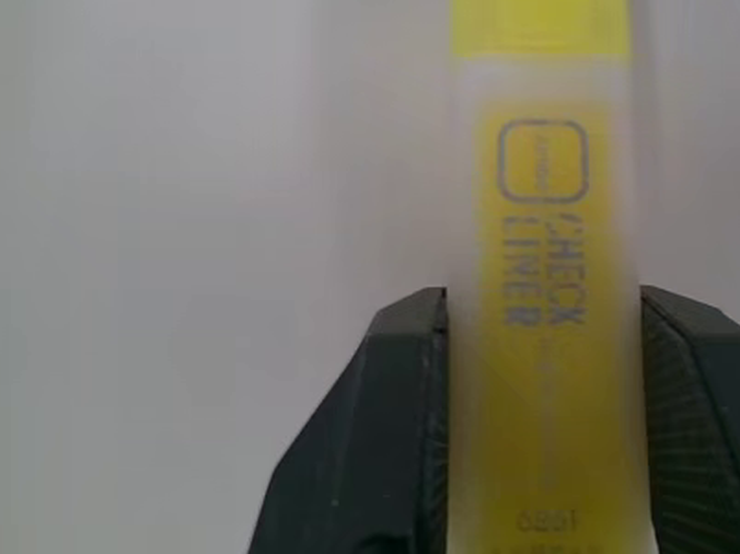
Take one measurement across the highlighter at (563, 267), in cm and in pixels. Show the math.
Actual size ≈ 2.0 cm
Endpoints: (459, 267), (632, 267)
Apparent size = 632 - 459 = 173 px
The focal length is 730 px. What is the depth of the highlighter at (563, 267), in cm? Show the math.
Distance from the camera = focal length × actual size / apparent size = 730 × 2.0 / 173 = 8.4 cm
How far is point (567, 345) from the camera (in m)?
0.084
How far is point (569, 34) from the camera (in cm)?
9.1
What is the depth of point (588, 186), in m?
0.087
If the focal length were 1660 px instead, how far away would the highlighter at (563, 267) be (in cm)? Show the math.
Distance from the camera = focal length × actual size / apparent size = 1660 × 2.0 / 173 = 19.2 cm
